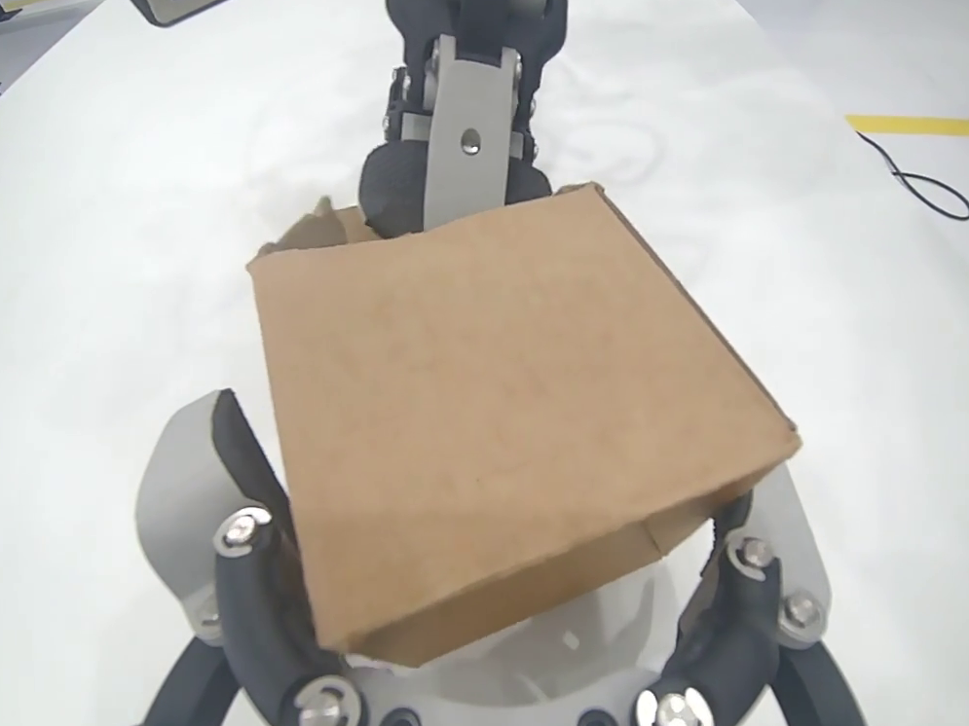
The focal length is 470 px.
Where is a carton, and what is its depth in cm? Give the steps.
Position in the image: (514, 388)
Endpoints: (285, 473), (748, 369)
Size in pixels = √((748 - 285)² + (473 - 369)²) = 475 px
True size ≈ 8.5 cm
Distance = focal length × true size / size in pixels = 470 × 8.5 / 475 = 8.4 cm
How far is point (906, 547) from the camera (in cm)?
14.7
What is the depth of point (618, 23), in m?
0.367
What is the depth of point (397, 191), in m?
0.128
